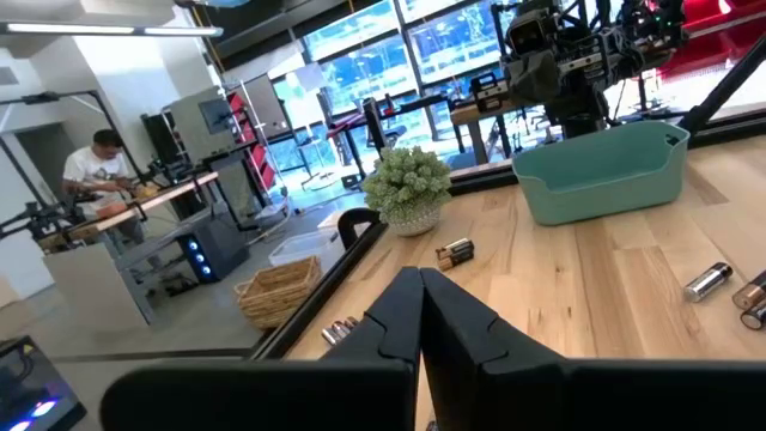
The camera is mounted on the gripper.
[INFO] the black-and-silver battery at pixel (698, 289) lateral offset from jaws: right: 9.9 in
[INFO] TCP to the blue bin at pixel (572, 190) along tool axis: 14.9 in
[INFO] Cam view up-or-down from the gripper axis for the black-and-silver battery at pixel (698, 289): down
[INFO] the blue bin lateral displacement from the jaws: right: 8.8 in
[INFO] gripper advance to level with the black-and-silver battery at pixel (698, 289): 7.4 in
